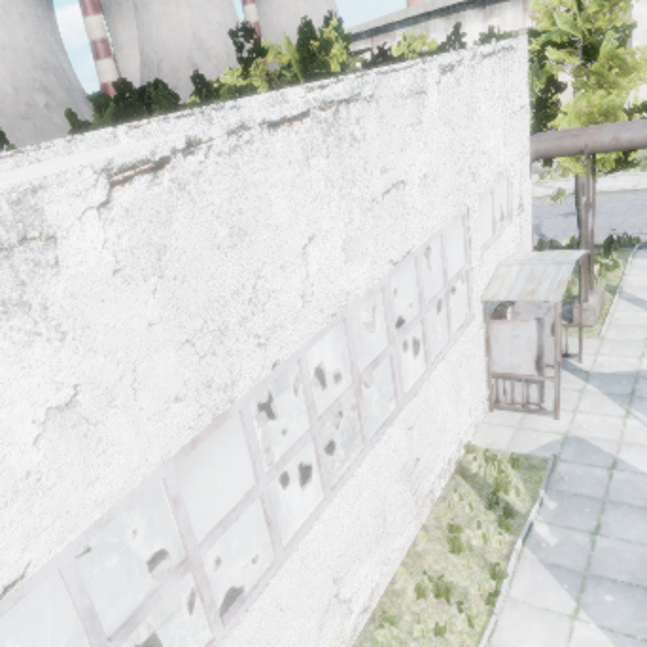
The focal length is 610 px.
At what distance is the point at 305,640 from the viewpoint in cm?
819

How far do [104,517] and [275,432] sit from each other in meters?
10.6

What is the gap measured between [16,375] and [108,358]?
0.88m

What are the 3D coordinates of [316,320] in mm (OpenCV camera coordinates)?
(-129, -24, 7993)

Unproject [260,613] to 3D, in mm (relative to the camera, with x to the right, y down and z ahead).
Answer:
(-795, 3554, 7185)

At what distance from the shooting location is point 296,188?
7.40m

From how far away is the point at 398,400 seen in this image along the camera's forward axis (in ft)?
34.7

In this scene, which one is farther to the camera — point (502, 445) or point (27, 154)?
point (27, 154)

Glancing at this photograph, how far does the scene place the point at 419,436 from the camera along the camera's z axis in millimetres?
11432

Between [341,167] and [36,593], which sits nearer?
[341,167]

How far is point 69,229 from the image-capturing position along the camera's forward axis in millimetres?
4586

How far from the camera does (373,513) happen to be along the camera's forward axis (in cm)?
989

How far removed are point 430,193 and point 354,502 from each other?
552cm

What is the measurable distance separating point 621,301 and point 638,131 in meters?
5.60

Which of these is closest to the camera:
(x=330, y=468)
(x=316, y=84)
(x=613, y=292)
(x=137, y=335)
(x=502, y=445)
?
(x=137, y=335)

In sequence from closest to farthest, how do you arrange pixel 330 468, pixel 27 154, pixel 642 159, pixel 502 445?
pixel 330 468 → pixel 502 445 → pixel 27 154 → pixel 642 159

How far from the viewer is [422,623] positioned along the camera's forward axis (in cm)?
978

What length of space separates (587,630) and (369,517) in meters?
3.49

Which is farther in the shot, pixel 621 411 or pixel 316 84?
pixel 316 84

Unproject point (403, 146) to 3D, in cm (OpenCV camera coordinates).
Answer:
(121, -279, 1006)

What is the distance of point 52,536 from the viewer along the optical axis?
454cm

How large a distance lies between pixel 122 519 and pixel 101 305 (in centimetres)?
825

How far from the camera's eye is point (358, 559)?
31.2ft
